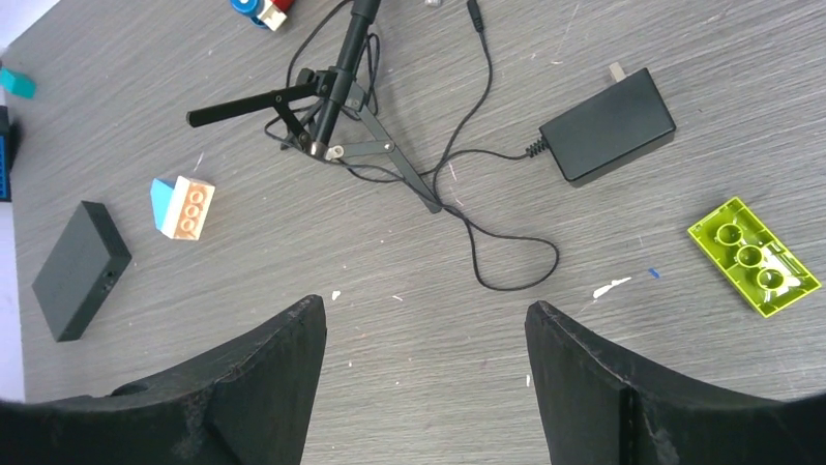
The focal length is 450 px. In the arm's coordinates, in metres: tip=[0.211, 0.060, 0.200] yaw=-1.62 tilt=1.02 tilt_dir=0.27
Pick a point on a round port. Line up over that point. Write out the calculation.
Round port: pixel (730, 235)
Where the gripper would land: (549, 296)
Offset right in the image ≈ 0.110 m
Offset up in the image ≈ 0.036 m
Image right, in the arm's axes = (cos(yaw), sin(yaw)) = (cos(-1.62), sin(-1.62)) = (-0.049, -0.999)
Image up, in the arm's axes = (-sin(yaw), cos(yaw)) = (0.999, -0.049)
Move = offset right × image right + offset up × image up = 0.110 × (-0.049, -0.999) + 0.036 × (0.999, -0.049) = (0.031, -0.112) m
Target = tip + move = (0.211, 0.060) + (0.031, -0.112) = (0.242, -0.052) m
Distance to move = √(0.031² + (-0.112)²) = 0.116 m
Lined up already (within 0.02 m)? 0.116 ≥ 0.02, so no
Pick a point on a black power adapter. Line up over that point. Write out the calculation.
Black power adapter: pixel (617, 126)
Where the gripper would land: (549, 296)
Offset right in the image ≈ 0.051 m
Offset up in the image ≈ 0.106 m
Image right, in the arm's axes = (cos(yaw), sin(yaw)) = (cos(-1.62), sin(-1.62)) = (-0.049, -0.999)
Image up, in the arm's axes = (-sin(yaw), cos(yaw)) = (0.999, -0.049)
Move = offset right × image right + offset up × image up = 0.051 × (-0.049, -0.999) + 0.106 × (0.999, -0.049) = (0.103, -0.056) m
Target = tip + move = (0.211, 0.060) + (0.103, -0.056) = (0.314, 0.004) m
Distance to move = √(0.103² + (-0.056)²) = 0.117 m
Lined up already (within 0.02 m)? 0.117 ≥ 0.02, so no
